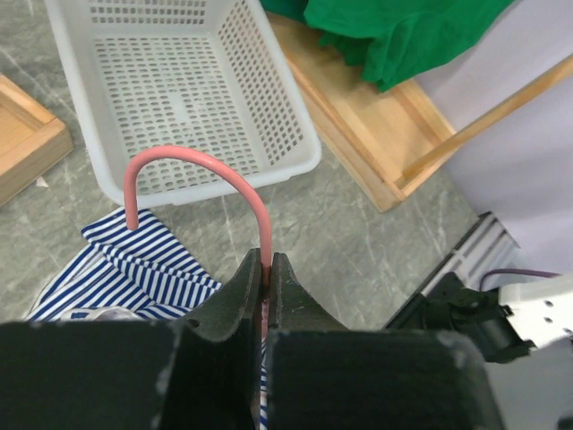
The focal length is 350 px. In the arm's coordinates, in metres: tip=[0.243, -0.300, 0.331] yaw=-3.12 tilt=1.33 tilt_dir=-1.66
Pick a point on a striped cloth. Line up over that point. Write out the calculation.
Striped cloth: at (138, 275)
Going straight down, the gripper lands at: (173, 330)
Gap right in the picture ≈ -0.050 m
Gap up in the picture ≈ 0.057 m
Picture right, in the arm's axes = (cos(yaw), sin(yaw)) = (cos(-3.12), sin(-3.12)) = (-1.000, -0.022)
Picture up, in the arm's axes = (-sin(yaw), cos(yaw)) = (0.022, -1.000)
Move = gap right × picture right + gap up × picture up = -0.050 × (-1.000, -0.022) + 0.057 × (0.022, -1.000) = (0.051, -0.056) m
Goal = tip + move = (0.243, -0.300) + (0.051, -0.056) = (0.294, -0.356) m
Length of the move = √(0.051² + (-0.056)²) = 0.076 m
Already lined up (within 0.02 m)? 0.076 ≥ 0.02, so no
